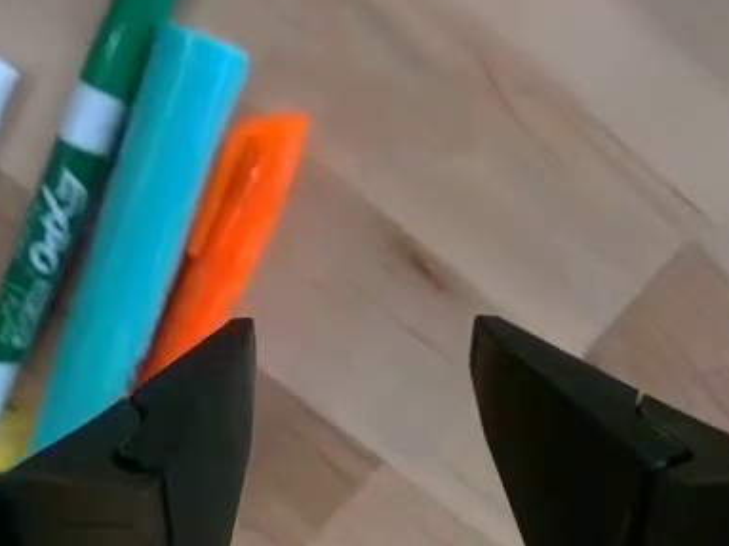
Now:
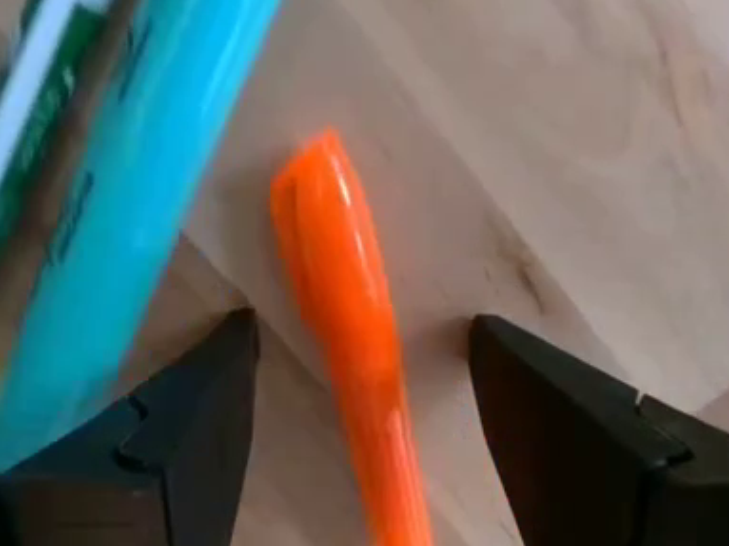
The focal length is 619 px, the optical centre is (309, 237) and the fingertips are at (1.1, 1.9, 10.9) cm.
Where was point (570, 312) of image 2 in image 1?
[466, 288]
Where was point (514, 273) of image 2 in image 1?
[408, 261]
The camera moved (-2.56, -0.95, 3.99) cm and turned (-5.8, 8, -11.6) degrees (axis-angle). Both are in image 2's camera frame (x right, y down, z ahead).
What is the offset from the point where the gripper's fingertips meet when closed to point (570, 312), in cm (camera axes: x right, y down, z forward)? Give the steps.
In image 1: (466, 288)
Lens distortion: small
With the camera's turn undone = (466, 288) rotated by (5.8, -8, 11.6) degrees = (370, 246)
Parallax in x = 370 − 570 = -200 px
Pixels from centre = 370 − 309 = 61 px
Depth = (focal length × move right − pixels from centre × move ahead) / parallax = (619 × (-2.56) − 61 × 3.99) / (-200) = (-1584.64 − 243.39) / (-200) = -1828.03 / (-200) = 9.1 cm
Right of the camera = (x − centre x) × depth / focal length = (570 − 309) × 9.1 / 619 = 3.8 cm
Down from the camera = (y − centre y) × depth / focal length = (312 − 237) × 9.1 / 619 = 1.1 cm
Offset = (right, down, depth) − fingertips = (3.8, 1.1, 9.1) − (1.1, 1.9, 10.9) = (2.7, -0.8, -1.8) cm
Between the fingers? maybe
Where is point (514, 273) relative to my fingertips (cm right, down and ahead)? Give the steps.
In image 1: (408, 261)
Lens distortion: small
With the camera's turn undone = (408, 261) rotated by (5.8, -8, 11.6) degrees = (321, 209)
Parallax in x = 321 − 514 = -193 px
Pixels from centre = 321 − 309 = 12 px
Depth = (focal length × move right − pixels from centre × move ahead) / parallax = (619 × (-2.56) − 12 × 3.99) / (-193) = (-1584.64 − 47.88) / (-193) = -1632.52 / (-193) = 8.5 cm
Right of the camera = (x − centre x) × depth / focal length = (514 − 309) × 8.5 / 619 = 2.8 cm
Down from the camera = (y − centre y) × depth / focal length = (273 − 237) × 8.5 / 619 = 0.5 cm
Offset = (right, down, depth) − fingertips = (2.8, 0.5, 8.5) − (1.1, 1.9, 10.9) = (1.7, -1.4, -2.4) cm
Between the fingers? no
